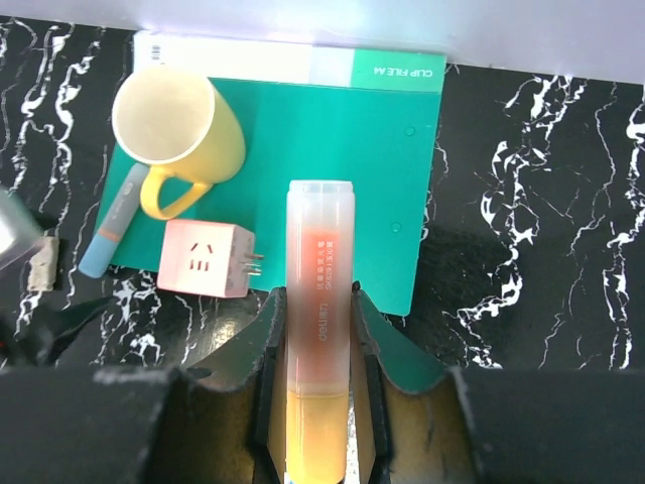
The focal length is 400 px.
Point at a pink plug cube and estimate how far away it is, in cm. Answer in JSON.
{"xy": [205, 258], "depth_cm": 31.7}
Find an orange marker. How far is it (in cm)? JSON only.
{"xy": [320, 227], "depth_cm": 13.5}
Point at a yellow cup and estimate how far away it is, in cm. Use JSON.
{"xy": [176, 126], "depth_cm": 34.6}
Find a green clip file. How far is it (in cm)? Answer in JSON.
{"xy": [383, 182], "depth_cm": 35.3}
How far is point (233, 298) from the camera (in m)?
0.37
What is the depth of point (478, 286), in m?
0.35
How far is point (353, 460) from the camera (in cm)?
31.9
